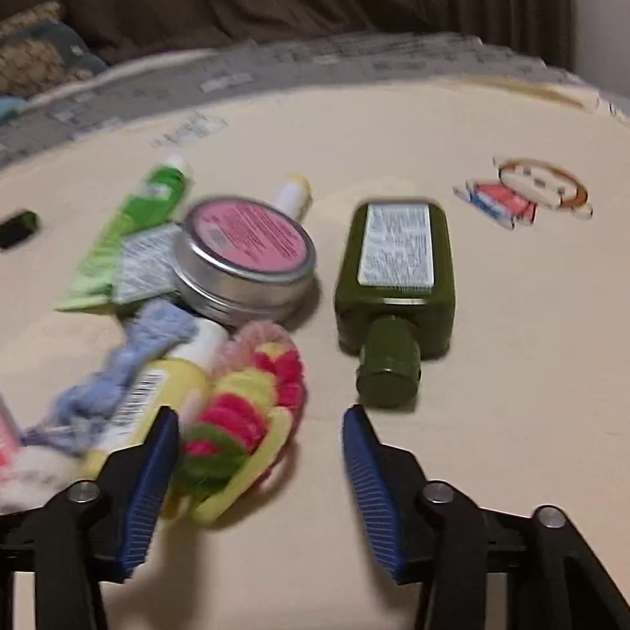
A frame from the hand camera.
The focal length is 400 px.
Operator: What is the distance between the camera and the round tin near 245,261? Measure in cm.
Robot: Roughly 17.0cm
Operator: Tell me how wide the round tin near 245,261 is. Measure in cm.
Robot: Roughly 6.3cm
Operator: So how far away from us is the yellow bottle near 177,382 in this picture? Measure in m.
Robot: Roughly 0.144m
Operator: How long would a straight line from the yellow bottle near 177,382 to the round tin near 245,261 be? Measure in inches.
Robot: Roughly 2.3in
